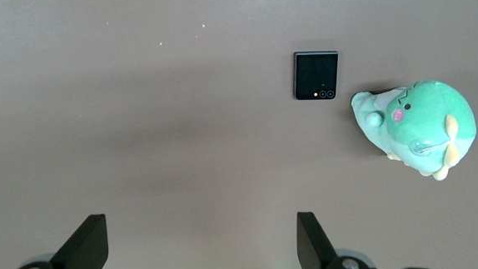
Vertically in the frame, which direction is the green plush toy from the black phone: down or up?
down
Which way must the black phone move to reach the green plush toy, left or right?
right
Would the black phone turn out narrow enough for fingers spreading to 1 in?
no
